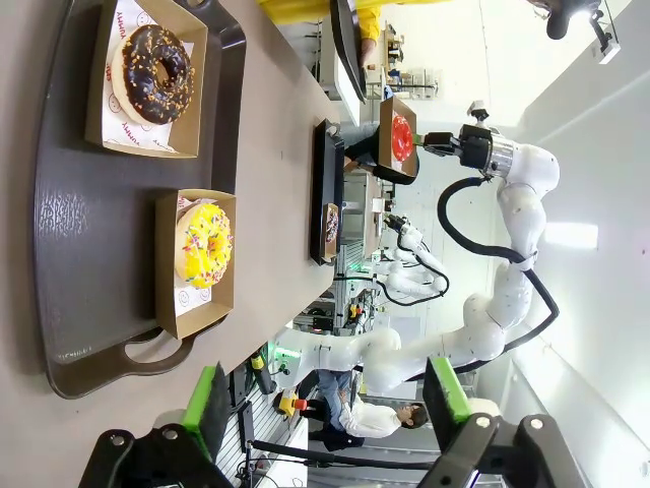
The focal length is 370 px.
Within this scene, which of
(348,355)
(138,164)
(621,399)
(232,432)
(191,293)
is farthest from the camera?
(621,399)

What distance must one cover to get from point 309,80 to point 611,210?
2.61 metres

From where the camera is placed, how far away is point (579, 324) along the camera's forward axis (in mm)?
2597

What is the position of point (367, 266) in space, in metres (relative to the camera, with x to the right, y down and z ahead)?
(0.381, 0.159, 3.249)

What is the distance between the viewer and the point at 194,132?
33.6 cm

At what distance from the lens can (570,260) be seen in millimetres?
2862

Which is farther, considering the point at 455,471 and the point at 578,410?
the point at 578,410

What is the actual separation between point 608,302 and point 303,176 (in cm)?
264.2

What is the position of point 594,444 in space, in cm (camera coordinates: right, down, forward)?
(206.7, 149.5, 196.2)

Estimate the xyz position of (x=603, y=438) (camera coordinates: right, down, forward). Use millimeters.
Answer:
(2062, 1398, 1871)

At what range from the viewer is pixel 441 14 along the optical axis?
13.710 feet

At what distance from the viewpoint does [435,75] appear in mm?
4439

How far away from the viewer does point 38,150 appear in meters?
0.19

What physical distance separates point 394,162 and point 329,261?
0.45 meters

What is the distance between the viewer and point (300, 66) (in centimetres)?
76.1

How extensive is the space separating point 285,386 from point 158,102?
1052mm

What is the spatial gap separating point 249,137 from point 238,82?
0.12 metres

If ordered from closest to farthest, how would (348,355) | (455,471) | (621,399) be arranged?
(455,471), (348,355), (621,399)

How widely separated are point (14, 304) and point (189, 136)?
0.742 ft

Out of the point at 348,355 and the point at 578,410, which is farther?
the point at 578,410

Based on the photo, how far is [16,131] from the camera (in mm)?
173

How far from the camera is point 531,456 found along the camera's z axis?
0.259 feet

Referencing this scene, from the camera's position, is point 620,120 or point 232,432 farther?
point 620,120
